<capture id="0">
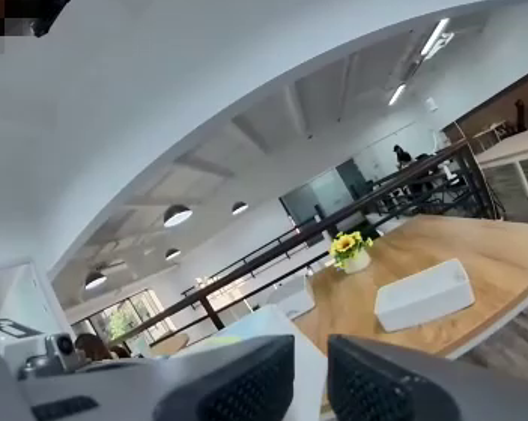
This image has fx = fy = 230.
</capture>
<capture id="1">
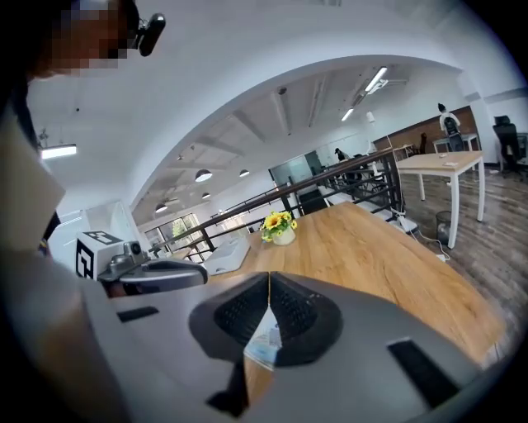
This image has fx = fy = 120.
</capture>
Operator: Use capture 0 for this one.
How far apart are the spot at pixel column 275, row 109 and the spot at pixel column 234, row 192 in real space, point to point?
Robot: ~10.4 feet.
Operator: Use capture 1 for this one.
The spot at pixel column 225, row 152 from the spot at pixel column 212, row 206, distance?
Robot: ~11.9 feet.
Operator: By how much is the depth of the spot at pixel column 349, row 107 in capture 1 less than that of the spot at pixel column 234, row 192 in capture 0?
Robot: 10.7 feet.
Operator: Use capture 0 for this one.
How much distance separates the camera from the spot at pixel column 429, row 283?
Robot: ~1.5 feet.
